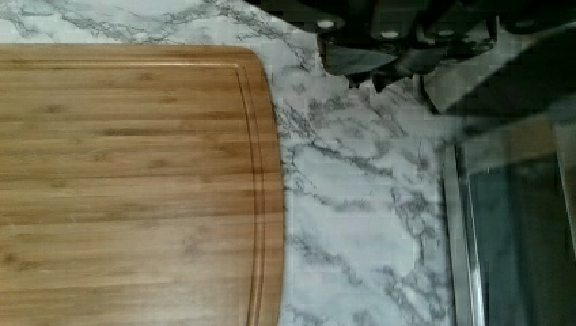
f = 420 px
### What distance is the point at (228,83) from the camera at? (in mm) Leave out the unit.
390

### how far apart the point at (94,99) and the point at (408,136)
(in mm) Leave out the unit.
298

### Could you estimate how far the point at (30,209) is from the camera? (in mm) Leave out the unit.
344

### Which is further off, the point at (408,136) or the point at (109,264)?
point at (408,136)

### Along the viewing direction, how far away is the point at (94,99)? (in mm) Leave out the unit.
370

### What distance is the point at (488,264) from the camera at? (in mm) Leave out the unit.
358

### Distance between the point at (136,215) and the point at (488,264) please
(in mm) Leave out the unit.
301

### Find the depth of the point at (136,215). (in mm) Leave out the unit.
355

